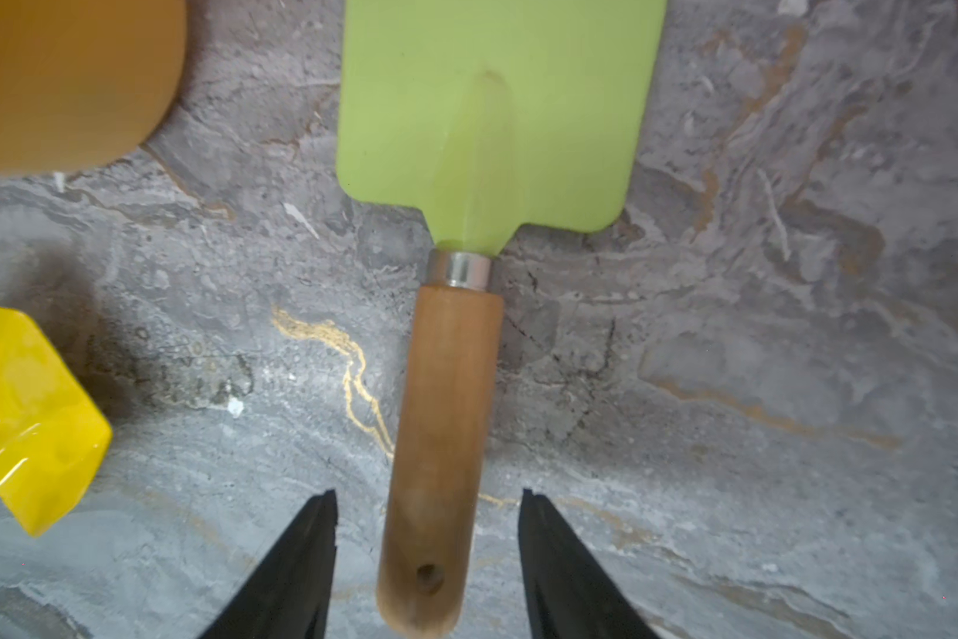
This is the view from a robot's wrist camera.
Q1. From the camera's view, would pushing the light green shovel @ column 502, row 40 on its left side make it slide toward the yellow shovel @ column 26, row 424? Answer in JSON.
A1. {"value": "no"}

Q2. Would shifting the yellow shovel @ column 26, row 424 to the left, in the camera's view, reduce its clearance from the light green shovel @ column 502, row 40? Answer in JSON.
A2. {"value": "no"}

